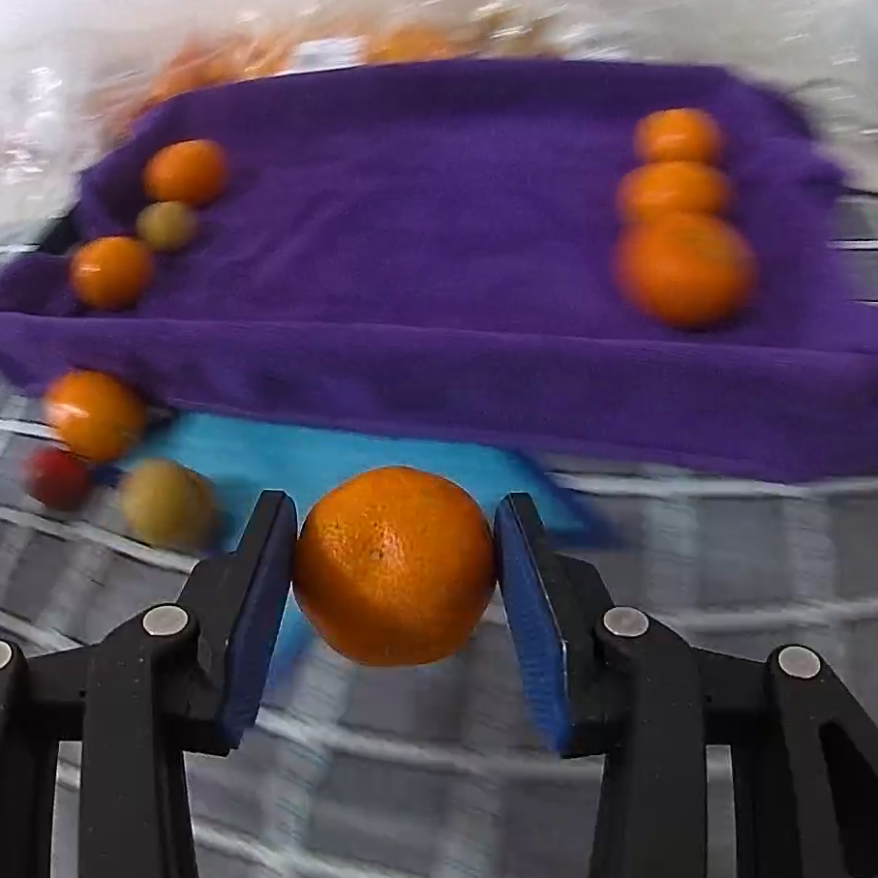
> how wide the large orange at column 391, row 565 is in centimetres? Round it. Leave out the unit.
4
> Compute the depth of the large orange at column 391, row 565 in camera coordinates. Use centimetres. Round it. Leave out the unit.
9
